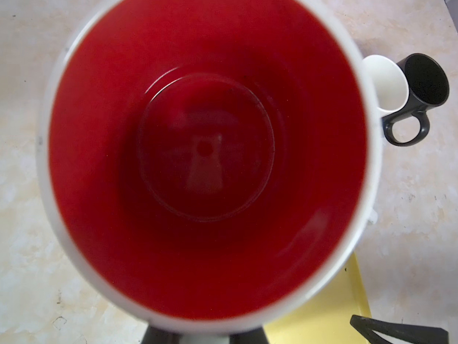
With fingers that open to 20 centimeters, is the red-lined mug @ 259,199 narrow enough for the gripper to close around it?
yes
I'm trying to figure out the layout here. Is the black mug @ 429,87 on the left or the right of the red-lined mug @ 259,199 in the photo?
right
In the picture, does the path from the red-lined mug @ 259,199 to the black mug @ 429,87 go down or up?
up
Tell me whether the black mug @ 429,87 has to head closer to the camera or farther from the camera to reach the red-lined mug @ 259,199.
closer
